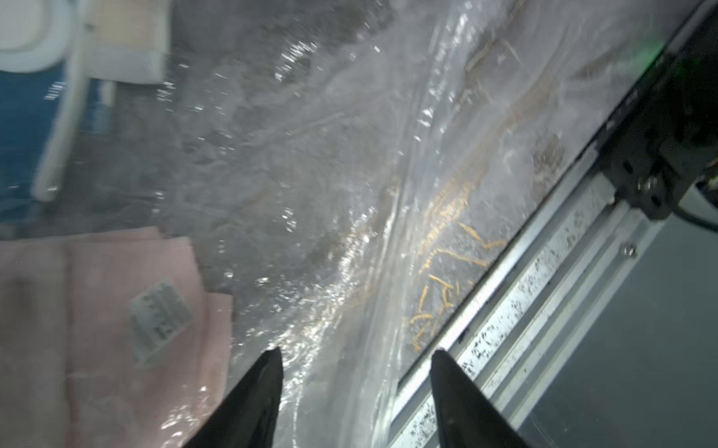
Input: please estimate depth for the spot at (325, 304)
(a) 187 mm
(b) 102 mm
(c) 56 mm
(d) 30 mm
Output: a
Input: ok so the spot at (589, 53) and the spot at (212, 232), which one is further away from the camera in this shot
(a) the spot at (589, 53)
(b) the spot at (212, 232)
Output: a
Input: I need the actual distance from the spot at (325, 304) to the spot at (589, 53), not the on-screen one.
(a) 283 mm
(b) 147 mm
Output: a
Input: Compute the depth of the spot at (382, 38) in camera coordinates.
(a) 192 mm
(b) 123 mm
Output: a
Input: Is the camera more than 500 mm away from the spot at (583, 329)?
(a) Yes
(b) No
Output: b
